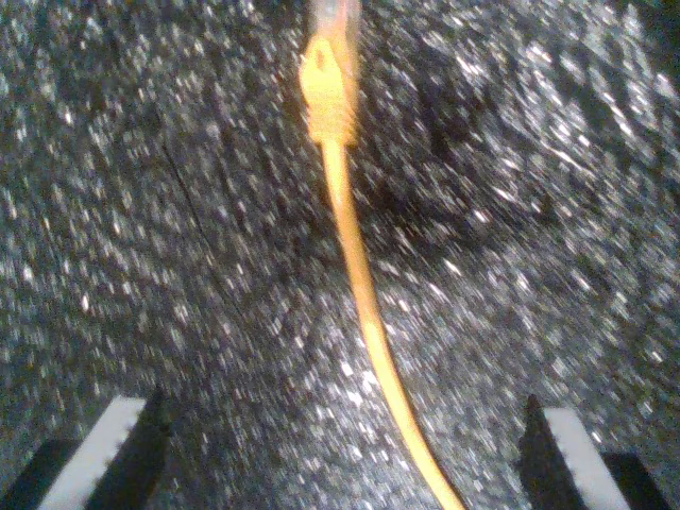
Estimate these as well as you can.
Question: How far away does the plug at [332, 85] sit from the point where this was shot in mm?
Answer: 181 mm.

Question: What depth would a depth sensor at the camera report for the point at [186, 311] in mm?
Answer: 205 mm.

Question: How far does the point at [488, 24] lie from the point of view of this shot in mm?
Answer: 178 mm.

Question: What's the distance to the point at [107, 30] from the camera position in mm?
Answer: 174 mm.

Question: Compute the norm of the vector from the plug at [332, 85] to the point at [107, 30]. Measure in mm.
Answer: 61 mm.

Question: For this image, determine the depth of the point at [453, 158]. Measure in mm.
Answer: 192 mm.

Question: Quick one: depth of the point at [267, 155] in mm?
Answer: 188 mm.

